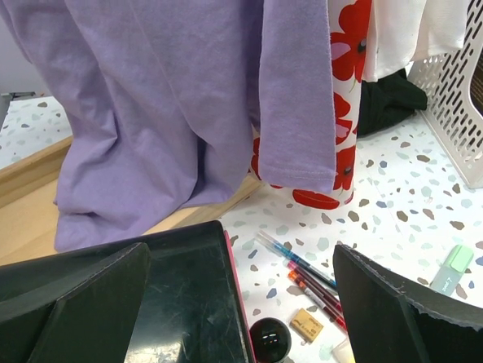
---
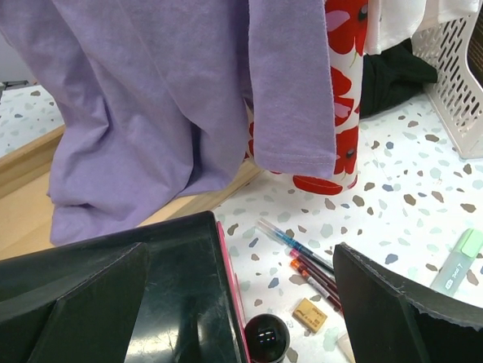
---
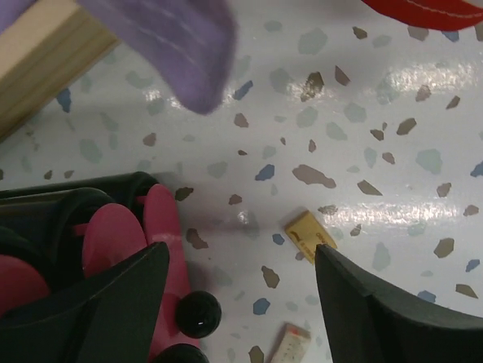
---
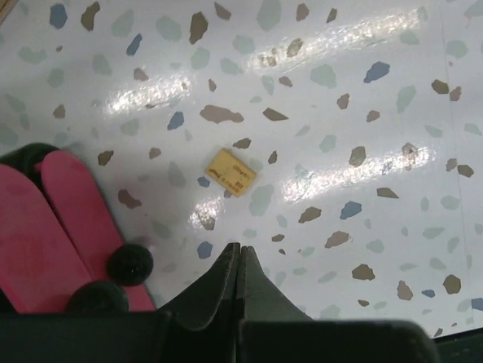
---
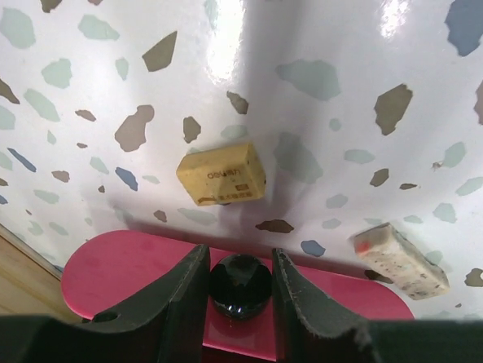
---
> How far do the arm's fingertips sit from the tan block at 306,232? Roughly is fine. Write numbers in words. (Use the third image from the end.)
eight centimetres
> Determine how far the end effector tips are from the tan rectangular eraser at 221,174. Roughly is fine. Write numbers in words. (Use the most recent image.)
four centimetres
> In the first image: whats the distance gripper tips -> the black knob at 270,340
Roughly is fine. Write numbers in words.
nine centimetres
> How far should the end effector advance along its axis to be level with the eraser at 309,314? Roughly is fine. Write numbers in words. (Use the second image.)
five centimetres
